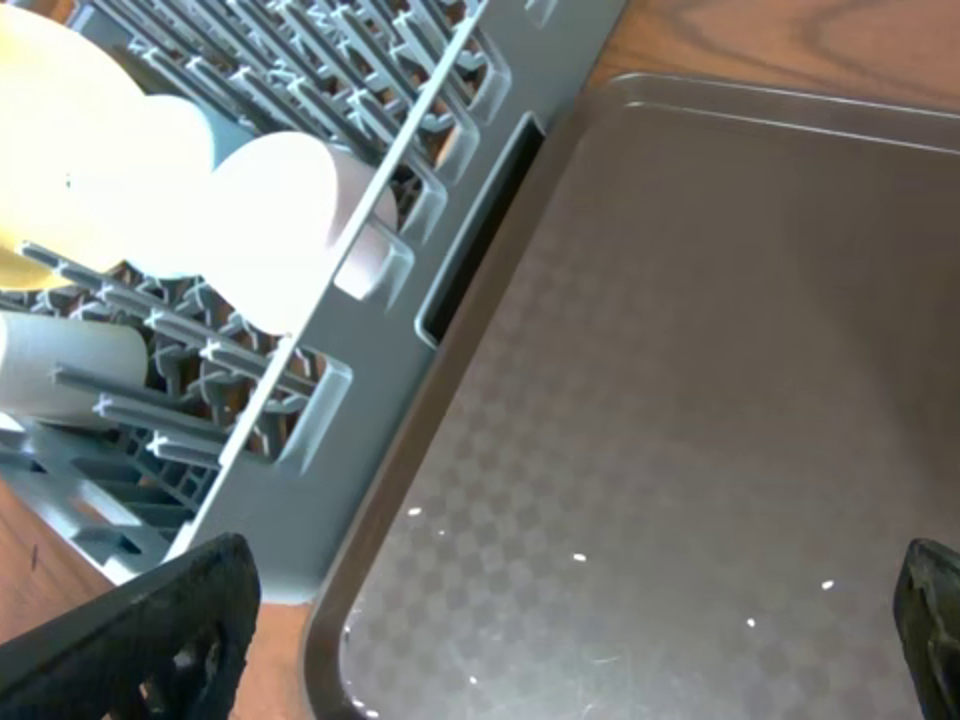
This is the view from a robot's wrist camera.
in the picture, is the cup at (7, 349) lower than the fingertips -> no
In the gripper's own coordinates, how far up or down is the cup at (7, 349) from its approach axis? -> down by 80 mm
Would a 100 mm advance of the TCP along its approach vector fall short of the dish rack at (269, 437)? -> yes
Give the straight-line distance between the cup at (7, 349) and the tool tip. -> approximately 432 mm
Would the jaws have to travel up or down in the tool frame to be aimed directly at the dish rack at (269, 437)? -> down
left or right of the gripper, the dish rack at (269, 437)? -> left
